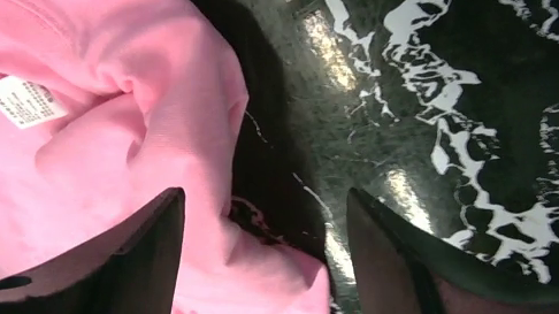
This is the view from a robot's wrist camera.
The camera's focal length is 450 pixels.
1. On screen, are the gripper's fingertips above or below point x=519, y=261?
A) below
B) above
B)
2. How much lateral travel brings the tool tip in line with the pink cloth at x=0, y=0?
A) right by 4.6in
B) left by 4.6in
B)
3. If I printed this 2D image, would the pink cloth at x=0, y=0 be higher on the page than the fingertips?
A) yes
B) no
A)
